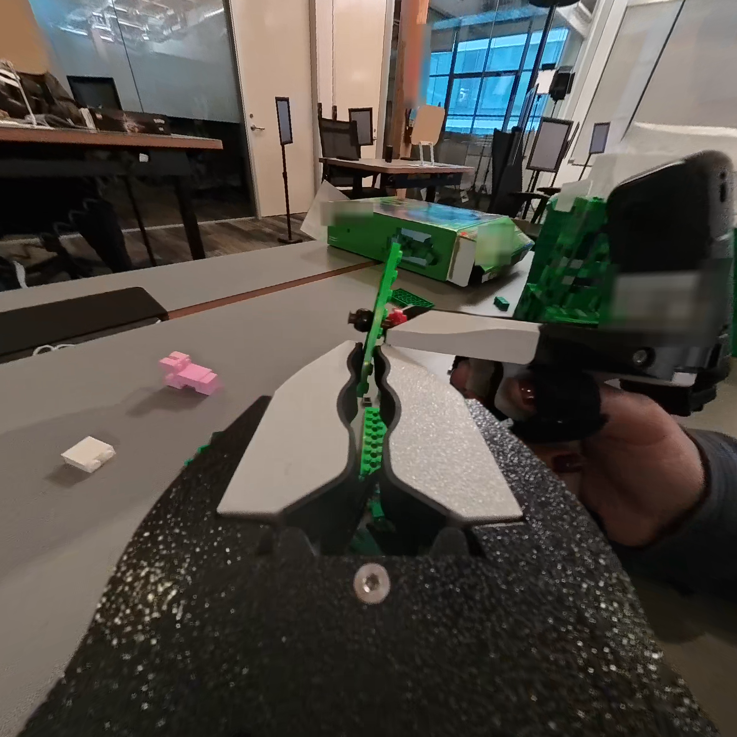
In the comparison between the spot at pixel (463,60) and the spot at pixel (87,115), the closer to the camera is the spot at pixel (87,115).
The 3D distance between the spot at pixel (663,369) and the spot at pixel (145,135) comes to 65.6 inches.
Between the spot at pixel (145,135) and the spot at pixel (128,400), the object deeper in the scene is the spot at pixel (145,135).
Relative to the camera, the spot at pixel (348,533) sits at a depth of 6.4 inches.
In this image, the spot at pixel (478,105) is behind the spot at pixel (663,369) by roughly 181.2 inches.
